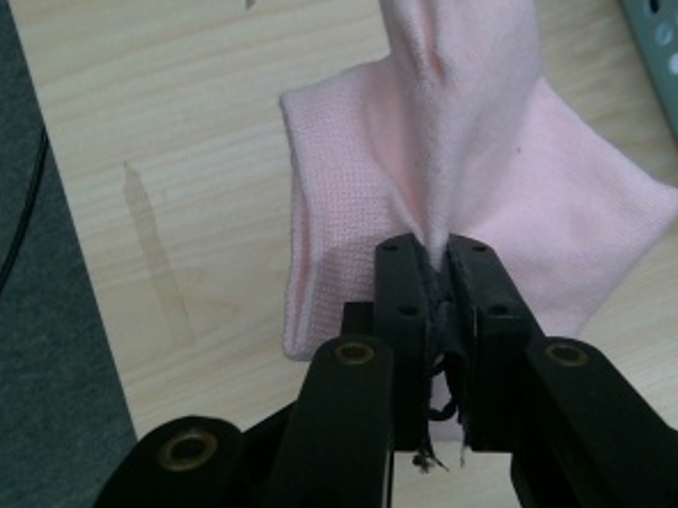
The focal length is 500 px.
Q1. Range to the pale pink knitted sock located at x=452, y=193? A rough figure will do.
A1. Its depth is about 11 centimetres.

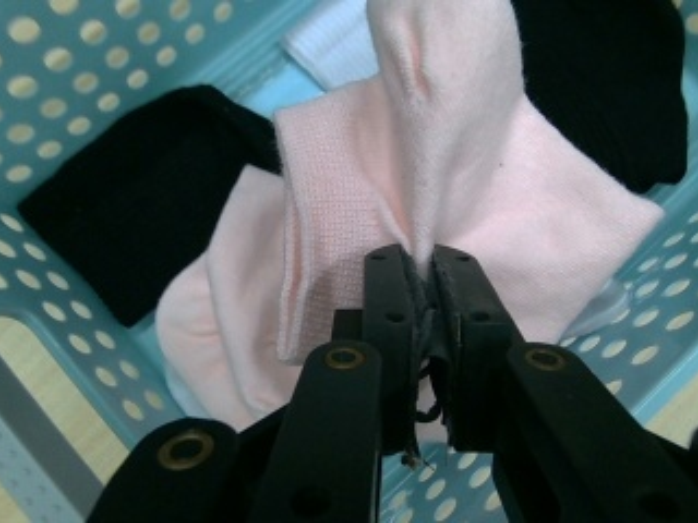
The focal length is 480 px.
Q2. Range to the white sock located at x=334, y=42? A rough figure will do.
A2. Its depth is about 21 centimetres.

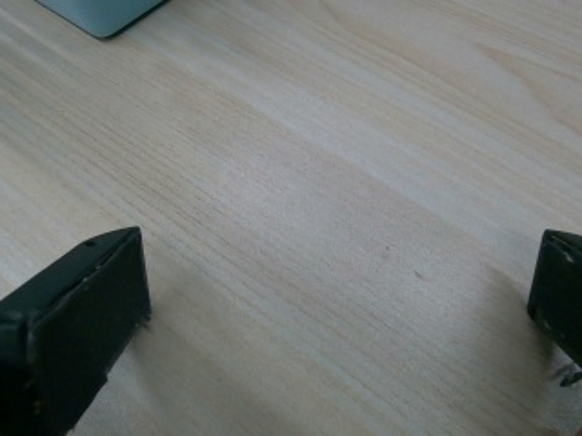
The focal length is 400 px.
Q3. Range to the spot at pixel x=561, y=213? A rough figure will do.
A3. Its depth is about 11 centimetres.

